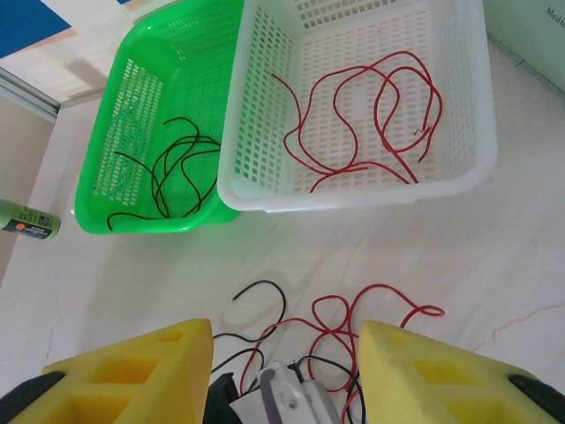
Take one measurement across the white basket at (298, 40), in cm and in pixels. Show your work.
Physical span: about 26.8 cm
Edges: (228, 106), (493, 106)
Span in the image = 493 - 228 = 265 px
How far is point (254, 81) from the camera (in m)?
0.436
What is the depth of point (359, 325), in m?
0.370
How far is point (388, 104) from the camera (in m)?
0.430
